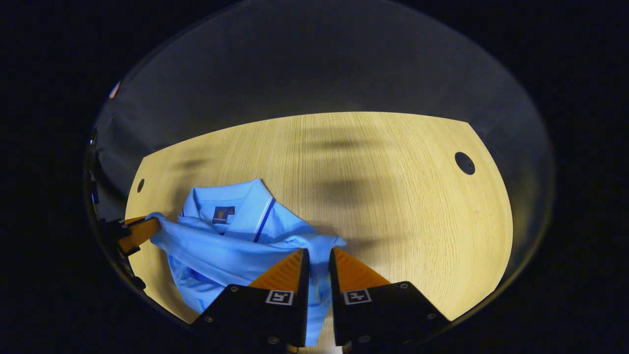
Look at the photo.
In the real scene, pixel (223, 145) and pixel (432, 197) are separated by 41.0 cm, point to point.
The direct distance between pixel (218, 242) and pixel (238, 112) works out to 27.4 cm.
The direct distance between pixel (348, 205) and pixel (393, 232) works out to 7.4 cm.
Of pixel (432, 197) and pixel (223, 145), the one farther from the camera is pixel (223, 145).
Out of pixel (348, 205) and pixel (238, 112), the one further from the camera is pixel (238, 112).
